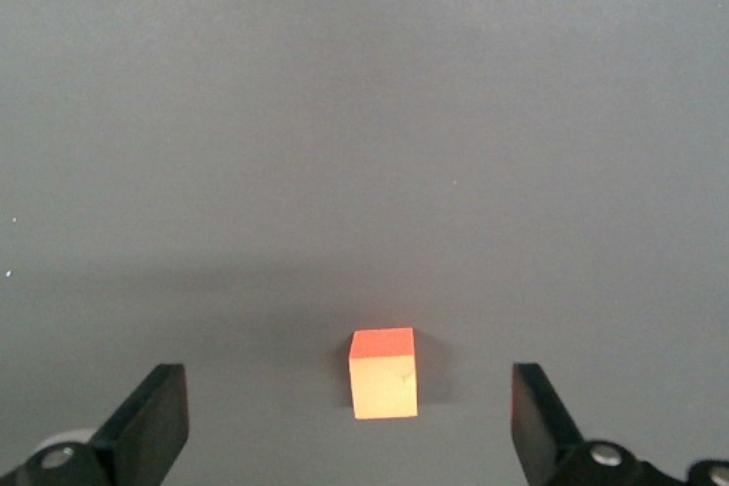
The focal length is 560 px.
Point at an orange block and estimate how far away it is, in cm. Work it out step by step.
Position in the image: (381, 356)
Edge pixels: (380, 330), (385, 418)
Size in the image = sqrt((385 - 380)**2 + (418 - 330)**2) = 88 px
Actual size ~ 8.1 cm
Depth = focal length * actual size / size in the image = 560 * 8.1 / 88 = 51.5 cm
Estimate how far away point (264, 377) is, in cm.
58.5
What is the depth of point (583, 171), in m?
0.526
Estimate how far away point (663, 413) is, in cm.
56.4
